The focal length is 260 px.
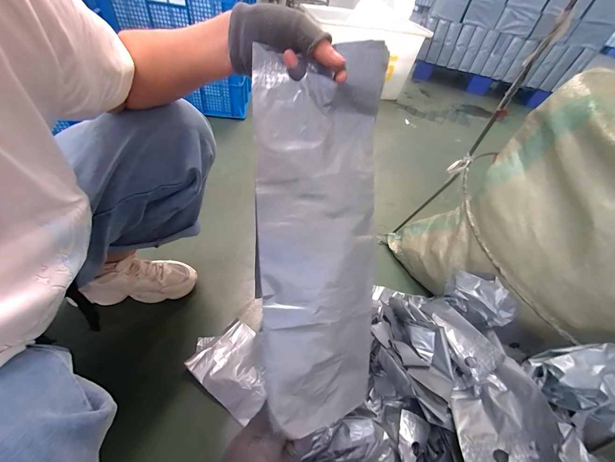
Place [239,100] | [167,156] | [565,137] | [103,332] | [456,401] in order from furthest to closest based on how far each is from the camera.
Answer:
[239,100] > [103,332] > [565,137] > [456,401] > [167,156]

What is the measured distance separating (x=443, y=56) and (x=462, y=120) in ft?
2.633

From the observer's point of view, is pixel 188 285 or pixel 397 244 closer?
pixel 188 285

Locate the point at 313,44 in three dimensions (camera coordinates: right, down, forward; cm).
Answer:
(0.6, -18.1, 25.5)

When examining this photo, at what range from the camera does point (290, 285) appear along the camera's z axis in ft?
0.976

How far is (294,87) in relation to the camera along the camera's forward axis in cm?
28.0

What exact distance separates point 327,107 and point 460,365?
485mm

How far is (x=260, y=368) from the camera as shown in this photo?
0.553 m

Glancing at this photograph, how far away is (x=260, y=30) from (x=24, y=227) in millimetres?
286

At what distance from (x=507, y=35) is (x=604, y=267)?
2.285 meters

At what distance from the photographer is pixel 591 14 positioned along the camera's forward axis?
5.488 feet

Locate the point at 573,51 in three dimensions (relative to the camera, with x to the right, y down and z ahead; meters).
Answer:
(1.885, -1.272, 1.857)

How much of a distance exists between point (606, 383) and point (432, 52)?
8.535 feet

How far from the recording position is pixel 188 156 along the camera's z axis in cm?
40.4

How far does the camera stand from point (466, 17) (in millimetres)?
1998

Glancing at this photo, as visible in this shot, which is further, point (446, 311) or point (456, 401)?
point (446, 311)

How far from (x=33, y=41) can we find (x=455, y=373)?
27.24 inches

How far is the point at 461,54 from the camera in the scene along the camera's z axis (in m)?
2.058

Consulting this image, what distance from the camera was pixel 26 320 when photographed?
208 mm

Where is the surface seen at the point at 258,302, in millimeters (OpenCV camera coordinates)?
(-128, 186, 677)

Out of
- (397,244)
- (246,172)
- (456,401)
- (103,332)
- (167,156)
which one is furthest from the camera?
(246,172)

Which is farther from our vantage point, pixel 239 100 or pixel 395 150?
pixel 395 150

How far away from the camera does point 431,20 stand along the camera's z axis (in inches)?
84.46
